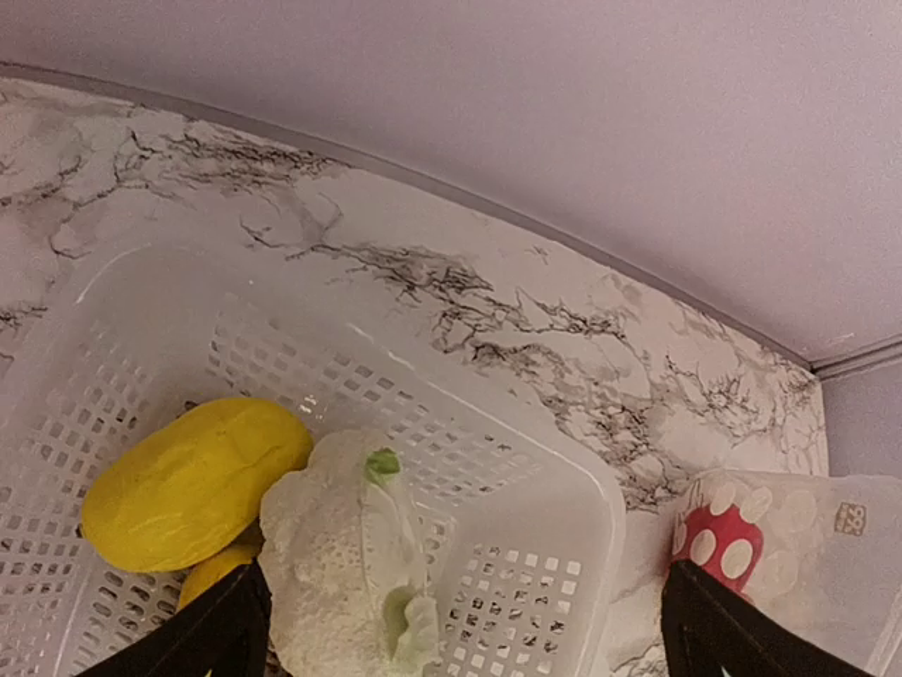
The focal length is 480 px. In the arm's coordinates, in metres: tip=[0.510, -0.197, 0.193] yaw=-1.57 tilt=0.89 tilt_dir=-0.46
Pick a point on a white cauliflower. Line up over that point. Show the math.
White cauliflower: pixel (343, 563)
Going straight down, the gripper lands at: (363, 561)
Offset right in the image ≈ -0.007 m
Offset up in the image ≈ -0.002 m
Image right, in the arm's axes = (cos(yaw), sin(yaw)) = (cos(-1.57), sin(-1.57)) = (0.001, -1.000)
Image up, in the arm's axes = (-sin(yaw), cos(yaw)) = (1.000, 0.001)
Move = offset right × image right + offset up × image up = -0.007 × (0.001, -1.000) + (-0.002) × (1.000, 0.001) = (-0.002, 0.007) m
Goal = tip + move = (0.510, -0.197) + (-0.002, 0.007) = (0.508, -0.190) m
Distance to move = √((-0.002)² + 0.007²) = 0.007 m
Lined up already (within 0.02 m)? 0.007 < 0.02, so yes
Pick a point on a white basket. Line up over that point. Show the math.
White basket: pixel (167, 320)
Going straight down, the gripper lands at: (363, 561)
Offset right in the image ≈ -0.084 m
Offset up in the image ≈ 0.090 m
Image right, in the arm's axes = (cos(yaw), sin(yaw)) = (cos(-1.57), sin(-1.57)) = (0.001, -1.000)
Image up, in the arm's axes = (-sin(yaw), cos(yaw)) = (1.000, 0.001)
Move = offset right × image right + offset up × image up = -0.084 × (0.001, -1.000) + 0.090 × (1.000, 0.001) = (0.090, 0.084) m
Goal = tip + move = (0.510, -0.197) + (0.090, 0.084) = (0.600, -0.113) m
Distance to move = √(0.090² + 0.084²) = 0.123 m
Lined up already (within 0.02 m)? 0.123 ≥ 0.02, so no
